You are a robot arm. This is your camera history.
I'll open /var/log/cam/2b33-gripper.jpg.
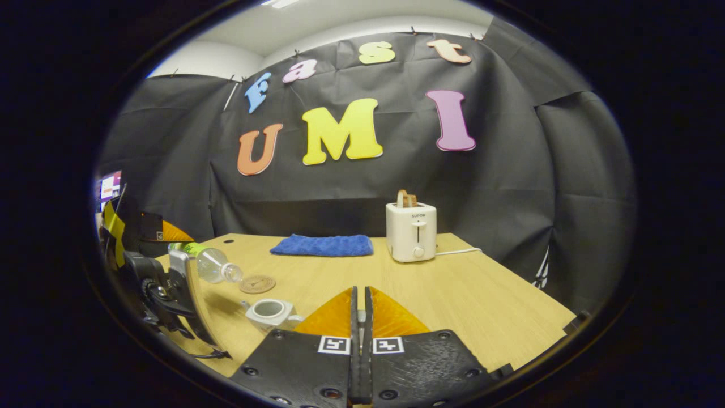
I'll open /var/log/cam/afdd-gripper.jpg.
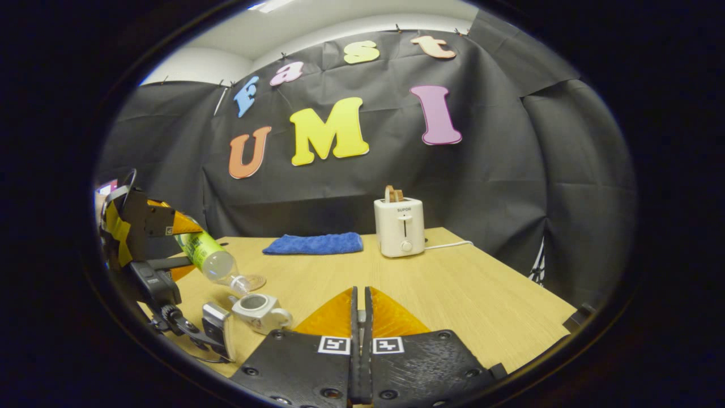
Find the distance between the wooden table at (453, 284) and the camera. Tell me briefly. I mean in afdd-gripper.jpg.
I'd estimate 11.2 in.
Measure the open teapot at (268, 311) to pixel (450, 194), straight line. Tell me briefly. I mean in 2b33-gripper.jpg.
About 26.4 in, straight-line.
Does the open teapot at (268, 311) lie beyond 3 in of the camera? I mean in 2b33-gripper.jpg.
yes
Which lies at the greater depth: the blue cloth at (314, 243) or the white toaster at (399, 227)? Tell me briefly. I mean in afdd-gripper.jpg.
The blue cloth is the farther one.
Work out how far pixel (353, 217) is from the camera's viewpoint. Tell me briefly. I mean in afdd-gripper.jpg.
Looks like 28.2 in.
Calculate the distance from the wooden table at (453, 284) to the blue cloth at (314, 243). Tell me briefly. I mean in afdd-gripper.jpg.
Around 18.4 in, point to point.
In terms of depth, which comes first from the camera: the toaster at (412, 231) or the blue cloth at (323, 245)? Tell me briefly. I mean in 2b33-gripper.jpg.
The nearer one is the toaster.
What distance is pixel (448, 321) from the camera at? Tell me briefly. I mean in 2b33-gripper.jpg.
7.9 in from the camera.
